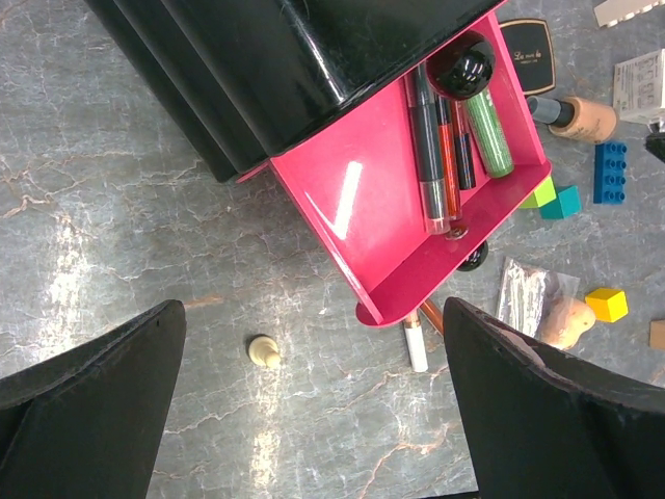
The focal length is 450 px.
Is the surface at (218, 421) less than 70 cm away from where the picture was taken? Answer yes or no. Yes
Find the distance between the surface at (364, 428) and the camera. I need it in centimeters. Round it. The distance between the lens and the surface at (364, 428) is 37 cm.
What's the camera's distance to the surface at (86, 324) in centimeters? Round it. The surface at (86, 324) appears at a camera distance of 28 cm.
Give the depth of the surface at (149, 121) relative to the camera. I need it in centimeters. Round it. The surface at (149, 121) has a depth from the camera of 29 cm.
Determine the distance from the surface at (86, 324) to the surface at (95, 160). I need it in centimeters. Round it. The distance from the surface at (86, 324) to the surface at (95, 160) is 11 cm.
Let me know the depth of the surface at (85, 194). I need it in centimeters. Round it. The surface at (85, 194) has a depth from the camera of 28 cm.
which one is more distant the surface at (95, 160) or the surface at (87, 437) Comparing the surface at (87, 437) and the surface at (95, 160), the more distant object is the surface at (95, 160).
